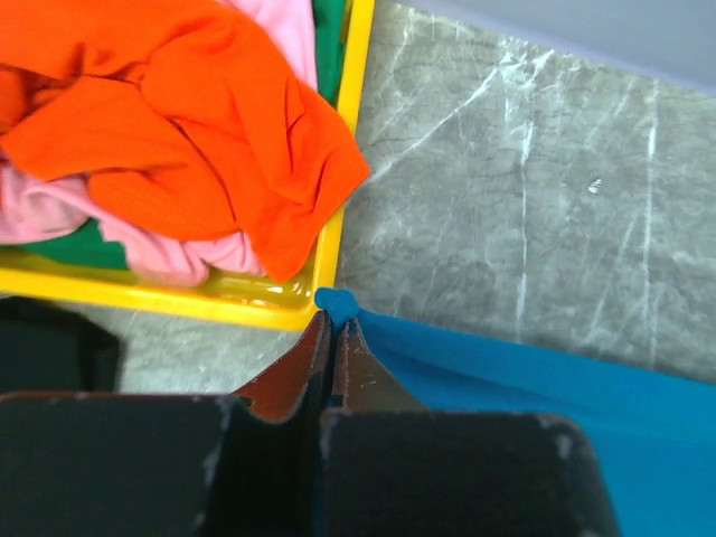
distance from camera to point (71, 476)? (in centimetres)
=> 3.0 centimeters
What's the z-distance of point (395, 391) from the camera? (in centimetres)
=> 8.3 centimeters
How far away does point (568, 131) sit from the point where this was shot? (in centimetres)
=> 31.9 centimeters
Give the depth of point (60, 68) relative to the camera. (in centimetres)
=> 22.1 centimeters
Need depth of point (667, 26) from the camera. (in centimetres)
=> 28.5 centimeters
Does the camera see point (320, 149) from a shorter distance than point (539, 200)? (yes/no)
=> Yes
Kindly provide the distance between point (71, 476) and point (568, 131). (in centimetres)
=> 35.8 centimeters
